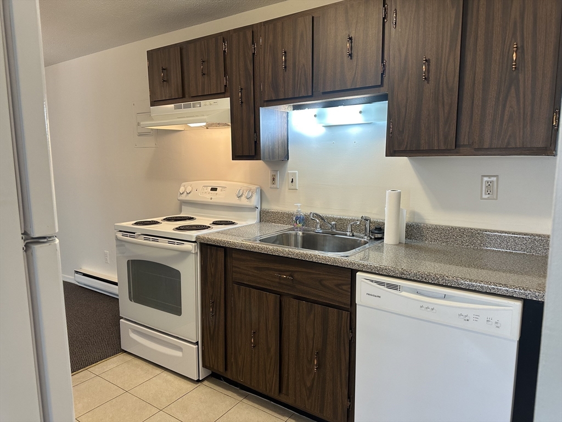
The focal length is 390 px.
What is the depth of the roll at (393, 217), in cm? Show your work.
Edges: (393, 189), (391, 244)
True size ≈ 28.8 cm
Size in the image = √((393 - 391)² + (244 - 189)²) = 55 px
Distance = focal length × true size / size in the image = 390 × 28.8 / 55 = 204.2 cm
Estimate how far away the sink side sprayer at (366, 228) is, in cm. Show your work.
Edges: (363, 215), (368, 239)
True size ≈ 13.4 cm
Size in the image = √((368 - 363)² + (239 - 215)²) = 25 px
Distance = focal length × true size / size in the image = 390 × 13.4 / 25 = 209.0 cm
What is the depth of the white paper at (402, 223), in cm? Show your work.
Edges: (403, 208), (401, 243)
True size ≈ 18.2 cm
Size in the image = √((403 - 401)² + (243 - 208)²) = 35 px
Distance = focal length × true size / size in the image = 390 × 18.2 / 35 = 202.8 cm
